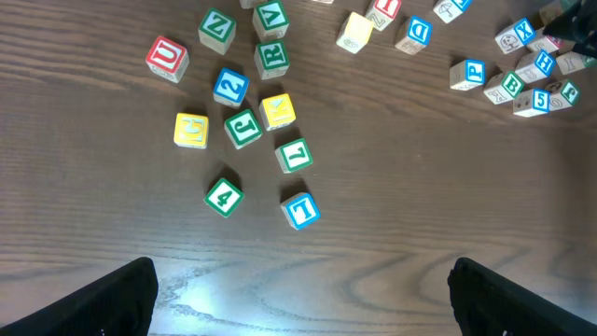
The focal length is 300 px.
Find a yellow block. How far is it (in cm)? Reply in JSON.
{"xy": [191, 129], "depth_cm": 30.2}
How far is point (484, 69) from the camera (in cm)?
39.7
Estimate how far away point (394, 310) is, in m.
0.38
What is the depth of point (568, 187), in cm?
46.2
